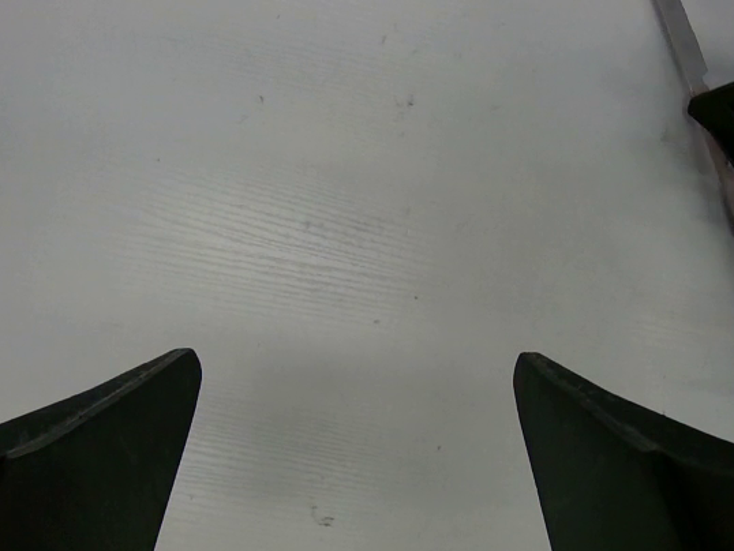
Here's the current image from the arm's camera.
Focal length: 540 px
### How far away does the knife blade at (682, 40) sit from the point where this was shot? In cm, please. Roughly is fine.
39 cm

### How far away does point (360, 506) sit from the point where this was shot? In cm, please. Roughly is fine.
33 cm

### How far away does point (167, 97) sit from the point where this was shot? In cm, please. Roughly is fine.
33 cm

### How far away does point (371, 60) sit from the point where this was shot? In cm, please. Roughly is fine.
35 cm

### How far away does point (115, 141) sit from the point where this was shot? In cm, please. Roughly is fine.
32 cm

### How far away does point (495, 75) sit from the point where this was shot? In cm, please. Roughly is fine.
36 cm

